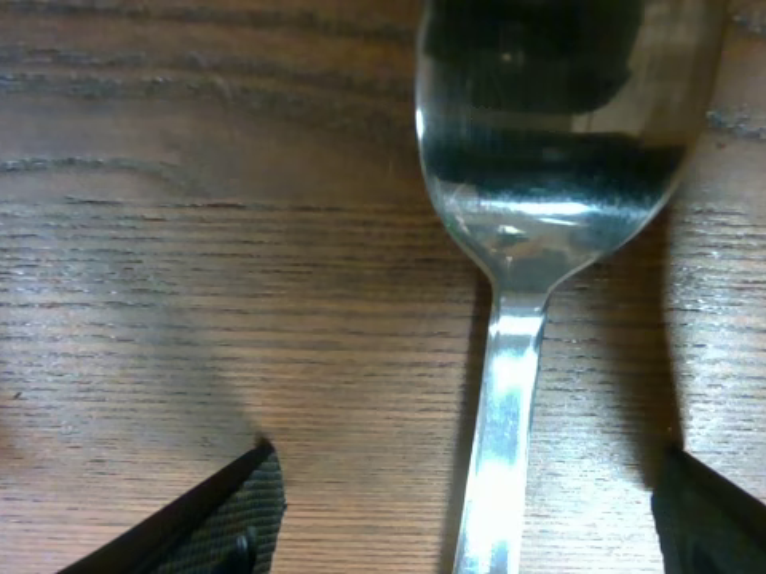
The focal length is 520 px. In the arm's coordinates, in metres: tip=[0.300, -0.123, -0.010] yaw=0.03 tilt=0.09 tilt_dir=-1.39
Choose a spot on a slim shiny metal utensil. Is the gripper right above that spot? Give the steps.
Slim shiny metal utensil: at (564, 82)
Spot straight below the gripper: (460, 474)
Offset right in the image ≈ 0.011 m
Offset up in the image ≈ 0.069 m
Image right, in the arm's axes = (cos(yaw), sin(yaw)) = (cos(0.03), sin(0.03)) = (1.000, 0.030)
Image up, in the arm's axes = (-sin(yaw), cos(yaw)) = (-0.030, 1.000)
Move = offset right · image right + offset up · image up = 0.011 · (1.000, 0.030) + 0.069 · (-0.030, 1.000) = (0.009, 0.069) m
Goal = tip + move = (0.300, -0.123) + (0.009, 0.069) = (0.309, -0.054) m
Distance to move = √(0.009² + 0.069²) = 0.070 m
Lined up (within 0.02 m)? 0.070 ≥ 0.02, so no
